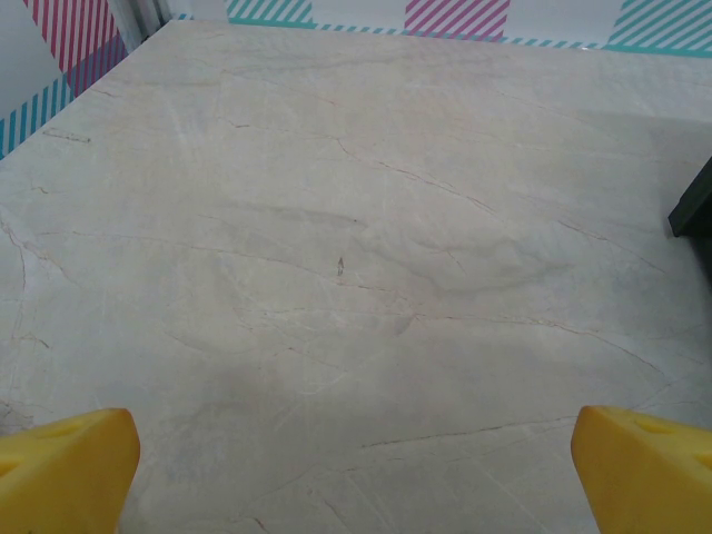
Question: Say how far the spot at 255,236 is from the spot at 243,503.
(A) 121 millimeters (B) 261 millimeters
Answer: A

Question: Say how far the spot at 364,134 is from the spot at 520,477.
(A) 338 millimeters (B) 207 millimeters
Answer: B

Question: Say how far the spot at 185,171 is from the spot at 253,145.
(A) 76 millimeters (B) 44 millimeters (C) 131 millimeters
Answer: B

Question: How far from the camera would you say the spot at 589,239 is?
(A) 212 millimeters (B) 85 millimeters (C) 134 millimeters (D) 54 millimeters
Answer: A

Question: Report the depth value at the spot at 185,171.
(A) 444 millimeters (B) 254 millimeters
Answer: B

